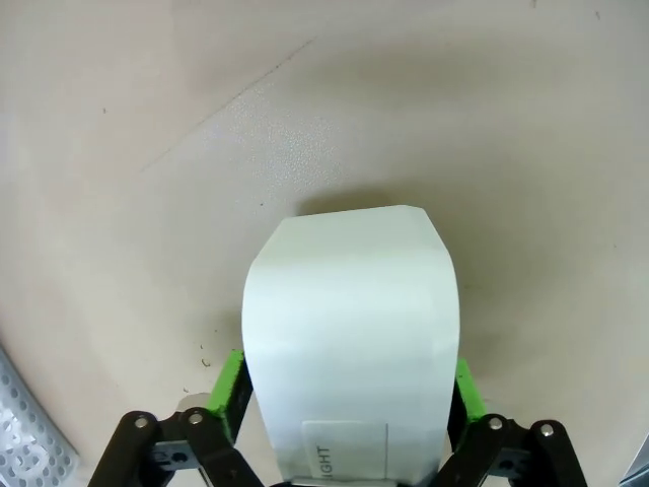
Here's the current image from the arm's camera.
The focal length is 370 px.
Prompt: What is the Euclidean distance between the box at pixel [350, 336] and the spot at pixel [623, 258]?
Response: Straight line: 15.2 centimetres.

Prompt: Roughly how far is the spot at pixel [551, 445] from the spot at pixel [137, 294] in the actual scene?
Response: 17.1 centimetres or so.

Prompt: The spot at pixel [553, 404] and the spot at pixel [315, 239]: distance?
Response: Approximately 18.0 centimetres.

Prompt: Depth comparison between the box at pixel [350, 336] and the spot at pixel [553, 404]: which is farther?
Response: The spot at pixel [553, 404], I'd say.

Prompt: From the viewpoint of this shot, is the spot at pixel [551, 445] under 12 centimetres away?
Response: Yes.

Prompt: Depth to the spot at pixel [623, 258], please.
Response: Close to 13.7 centimetres.

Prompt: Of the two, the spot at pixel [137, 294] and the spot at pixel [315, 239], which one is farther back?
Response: The spot at pixel [137, 294], by depth.

